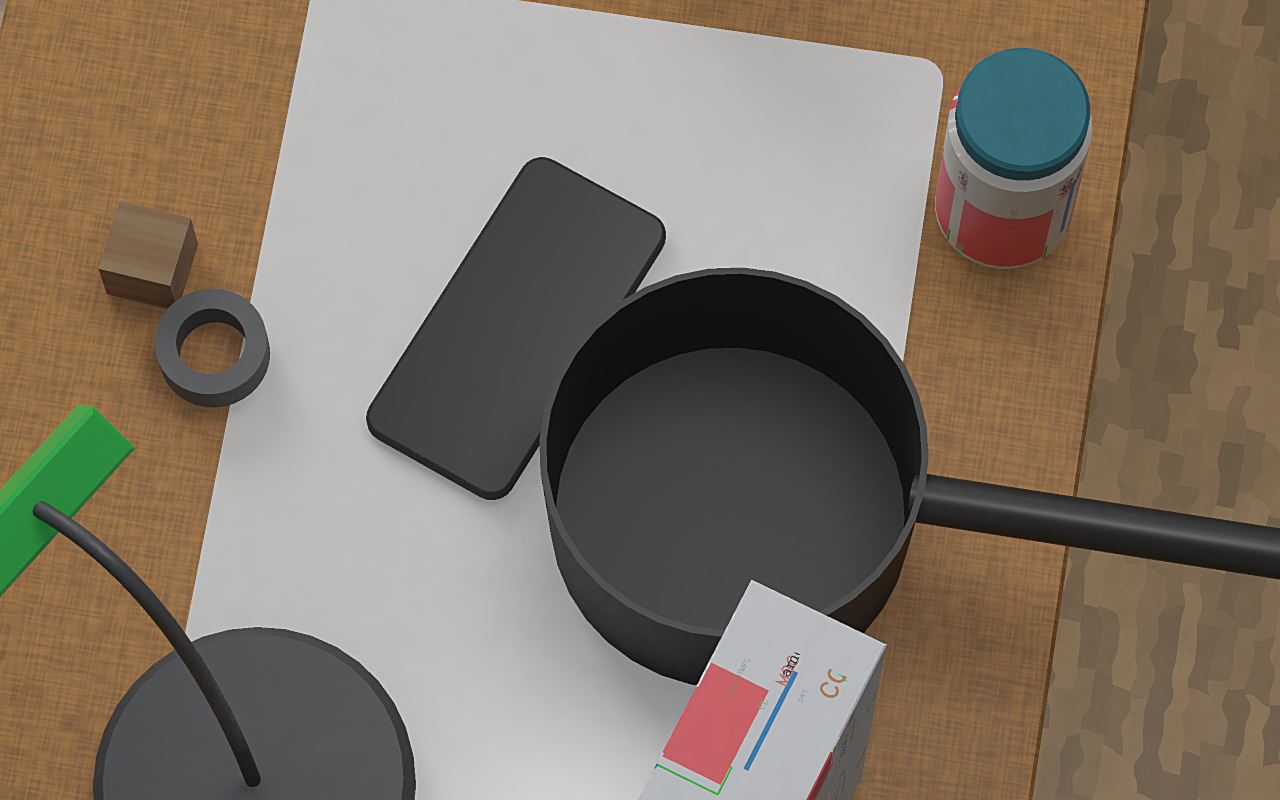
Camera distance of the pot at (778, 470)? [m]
approximately 2.0 m
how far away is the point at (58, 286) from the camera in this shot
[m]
approximately 2.0 m
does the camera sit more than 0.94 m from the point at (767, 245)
yes
